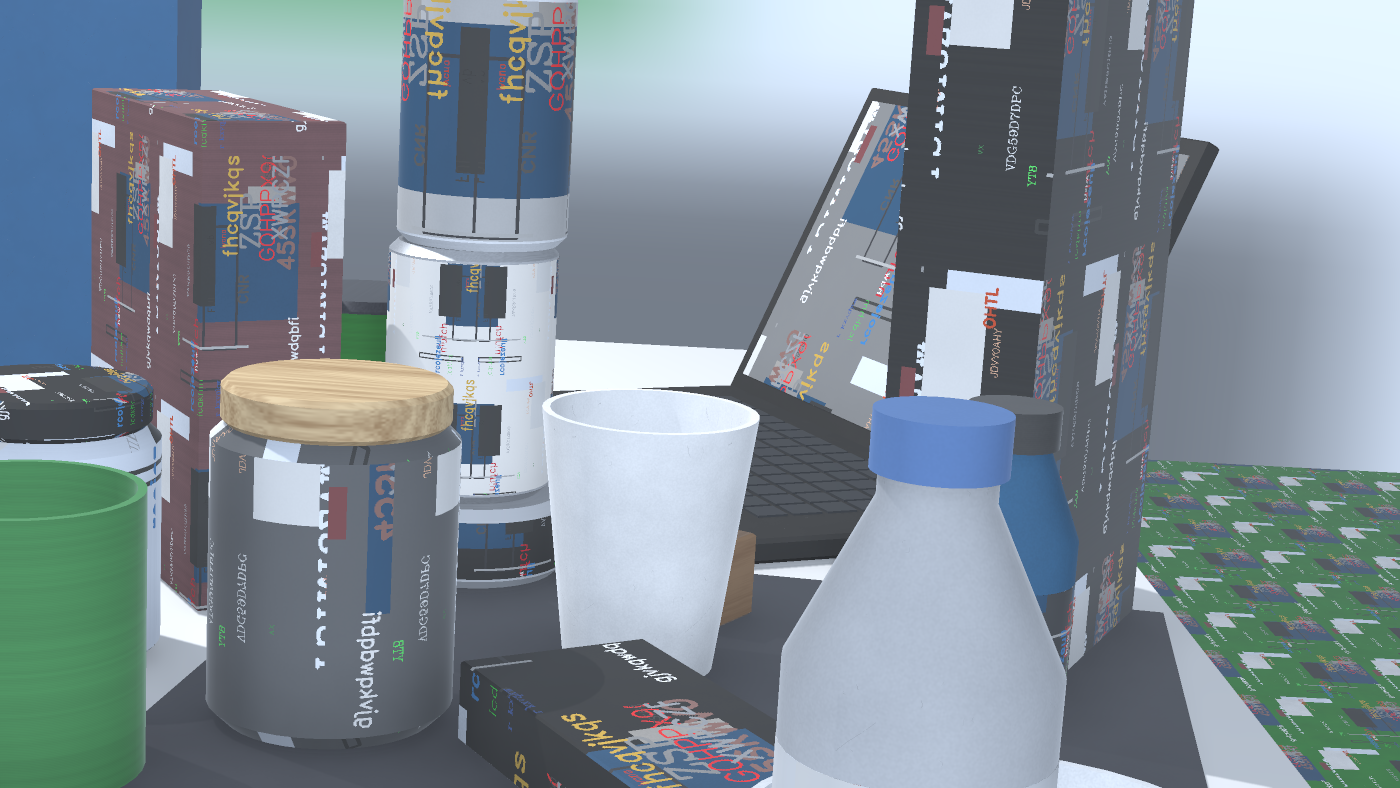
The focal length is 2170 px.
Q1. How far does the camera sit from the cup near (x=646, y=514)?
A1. 0.801 m

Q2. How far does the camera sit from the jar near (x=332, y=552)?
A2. 0.721 m

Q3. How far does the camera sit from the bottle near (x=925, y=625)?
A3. 0.440 m

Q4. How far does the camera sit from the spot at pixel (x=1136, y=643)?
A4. 0.914 m

